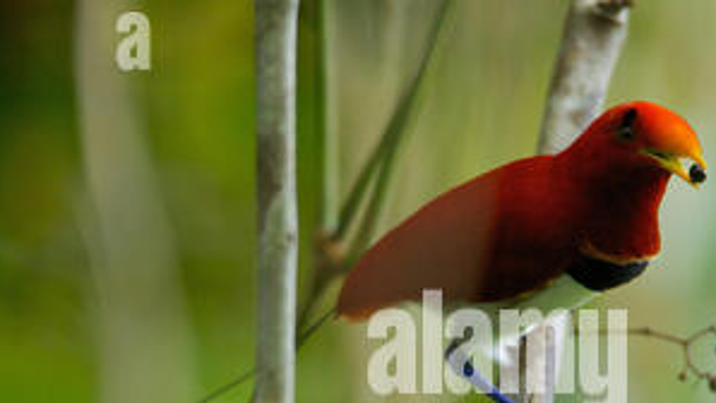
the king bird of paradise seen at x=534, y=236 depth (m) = 0.606
